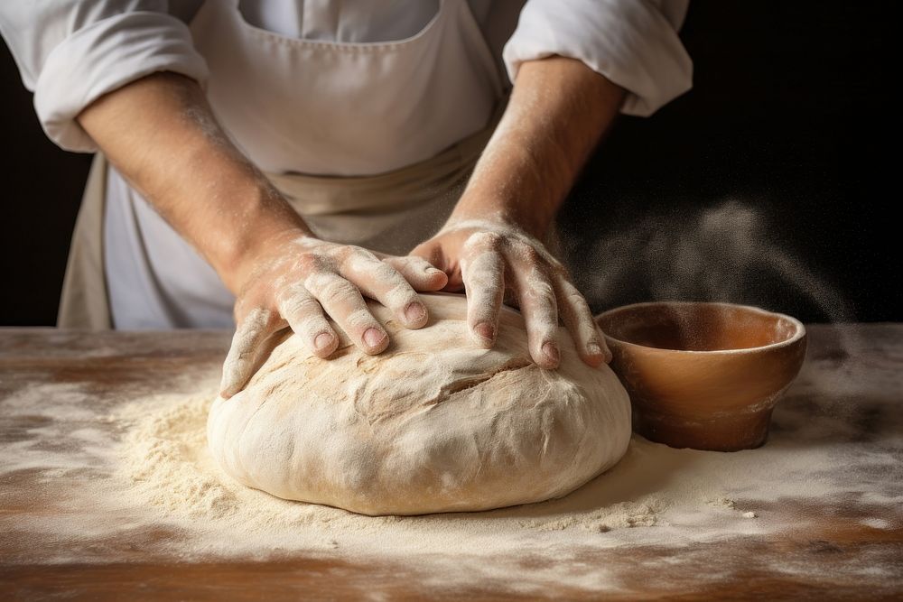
[INFO] the wooden bowl est. width: 0.161 metres
[INFO] the bread dough real-world length: 0.346 metres
